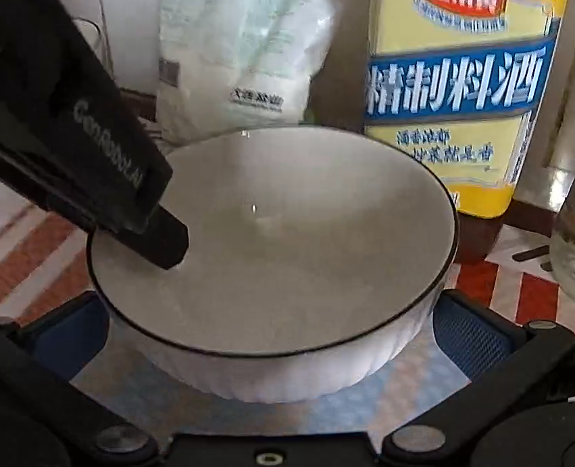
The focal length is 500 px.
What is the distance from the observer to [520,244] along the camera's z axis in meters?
0.23

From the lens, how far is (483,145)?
0.593 ft

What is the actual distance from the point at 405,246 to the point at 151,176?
0.08 m

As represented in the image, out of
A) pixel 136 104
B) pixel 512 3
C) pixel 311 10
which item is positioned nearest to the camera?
pixel 512 3

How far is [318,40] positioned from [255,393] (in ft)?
0.56

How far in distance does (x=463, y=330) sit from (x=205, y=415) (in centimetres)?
10.2

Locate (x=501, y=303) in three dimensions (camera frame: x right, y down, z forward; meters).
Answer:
(0.095, 0.033, 0.209)

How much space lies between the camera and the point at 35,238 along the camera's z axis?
0.24m

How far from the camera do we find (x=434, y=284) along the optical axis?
0.12 metres

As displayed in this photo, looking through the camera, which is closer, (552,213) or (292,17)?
(292,17)

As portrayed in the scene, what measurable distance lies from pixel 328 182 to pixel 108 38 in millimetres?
242

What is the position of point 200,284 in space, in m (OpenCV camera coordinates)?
(-0.027, 0.016, 0.156)

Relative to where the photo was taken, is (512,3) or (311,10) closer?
(512,3)

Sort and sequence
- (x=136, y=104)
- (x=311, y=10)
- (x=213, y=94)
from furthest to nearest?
(x=136, y=104) → (x=213, y=94) → (x=311, y=10)

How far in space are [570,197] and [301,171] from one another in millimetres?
125

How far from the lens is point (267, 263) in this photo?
0.17 meters

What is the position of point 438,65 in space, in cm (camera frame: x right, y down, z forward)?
(5.5, -6.0, 16.9)

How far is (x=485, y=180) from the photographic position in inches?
7.48

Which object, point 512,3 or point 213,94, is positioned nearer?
point 512,3

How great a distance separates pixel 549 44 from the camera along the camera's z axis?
14.8cm

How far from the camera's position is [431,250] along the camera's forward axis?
14.1 centimetres

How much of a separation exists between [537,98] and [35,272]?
230 millimetres

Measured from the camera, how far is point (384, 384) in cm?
18.5
